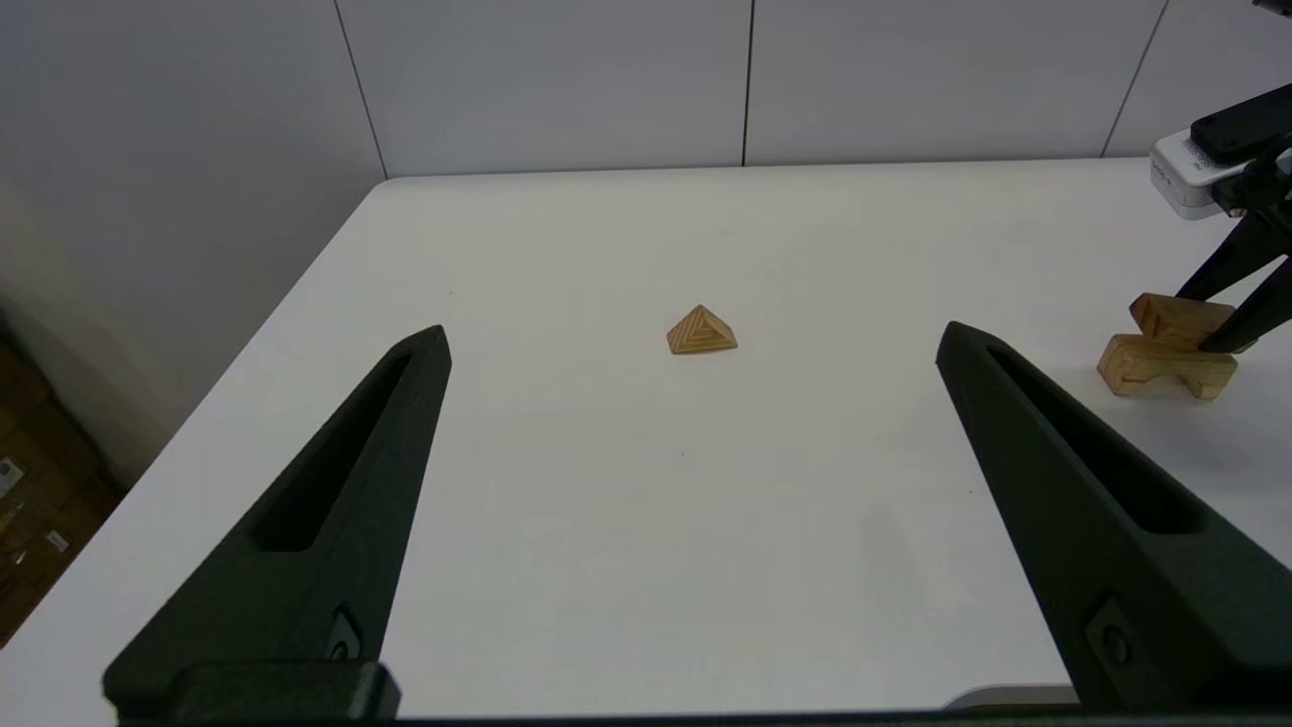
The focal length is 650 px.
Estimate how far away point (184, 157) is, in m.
0.709
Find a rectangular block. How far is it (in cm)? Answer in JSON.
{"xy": [1170, 315], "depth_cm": 39.2}
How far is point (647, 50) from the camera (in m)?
0.641
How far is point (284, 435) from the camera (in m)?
0.406
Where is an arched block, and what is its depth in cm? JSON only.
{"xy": [1162, 367], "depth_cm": 39.8}
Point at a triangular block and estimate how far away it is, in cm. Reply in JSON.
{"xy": [702, 330], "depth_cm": 46.0}
